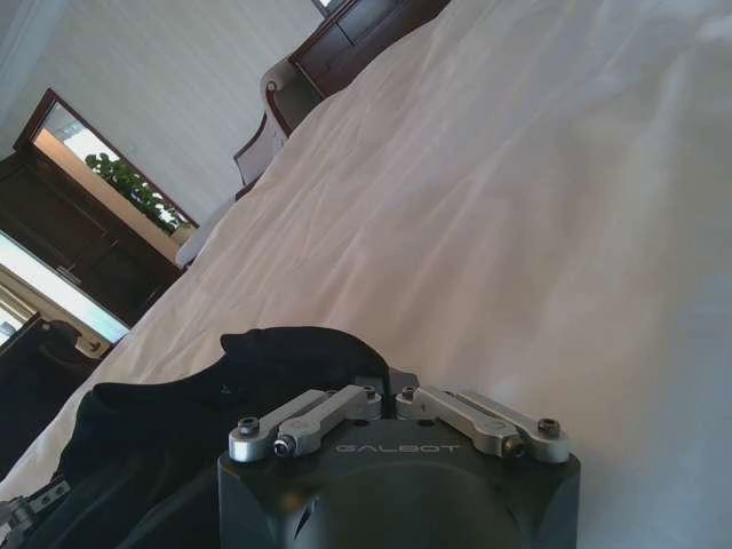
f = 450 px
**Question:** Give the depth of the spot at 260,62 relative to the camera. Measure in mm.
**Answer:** 3400 mm

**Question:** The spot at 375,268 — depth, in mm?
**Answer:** 323 mm

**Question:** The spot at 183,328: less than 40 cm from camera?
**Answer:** No

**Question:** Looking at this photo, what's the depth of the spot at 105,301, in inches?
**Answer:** 174.5 in

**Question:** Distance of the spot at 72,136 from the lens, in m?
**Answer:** 4.443 m

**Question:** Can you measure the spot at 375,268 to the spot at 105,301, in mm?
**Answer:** 4833 mm

